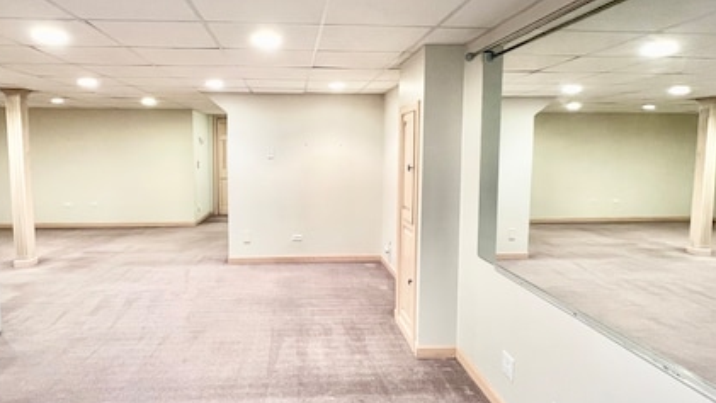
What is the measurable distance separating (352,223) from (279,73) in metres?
2.89

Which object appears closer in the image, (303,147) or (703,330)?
(703,330)

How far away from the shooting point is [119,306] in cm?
449

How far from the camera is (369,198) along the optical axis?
659cm

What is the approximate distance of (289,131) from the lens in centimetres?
629

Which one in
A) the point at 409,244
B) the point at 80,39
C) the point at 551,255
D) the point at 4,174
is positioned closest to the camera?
the point at 80,39

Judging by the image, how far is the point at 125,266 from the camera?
237 inches

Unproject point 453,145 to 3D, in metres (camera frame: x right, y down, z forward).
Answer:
(0.76, -0.47, 3.45)

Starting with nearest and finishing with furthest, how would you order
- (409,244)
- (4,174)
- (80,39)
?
(80,39) < (409,244) < (4,174)

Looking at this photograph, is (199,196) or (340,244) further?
(199,196)

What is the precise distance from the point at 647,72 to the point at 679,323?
238 centimetres

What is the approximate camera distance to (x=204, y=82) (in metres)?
5.04

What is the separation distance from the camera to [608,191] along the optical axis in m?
7.97

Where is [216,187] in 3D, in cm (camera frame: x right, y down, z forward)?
(-376, -39, 1064)

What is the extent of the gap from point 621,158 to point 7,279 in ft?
32.6

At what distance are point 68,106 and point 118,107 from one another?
0.89 metres

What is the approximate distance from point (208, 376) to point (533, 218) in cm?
659

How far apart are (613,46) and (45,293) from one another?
20.9ft

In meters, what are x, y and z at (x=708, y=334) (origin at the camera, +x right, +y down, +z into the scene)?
(2.28, 0.86, 2.96)

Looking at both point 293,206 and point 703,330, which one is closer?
point 703,330

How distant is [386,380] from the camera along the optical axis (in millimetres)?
3243

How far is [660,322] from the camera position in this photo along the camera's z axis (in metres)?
3.35

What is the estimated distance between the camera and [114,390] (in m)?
2.96
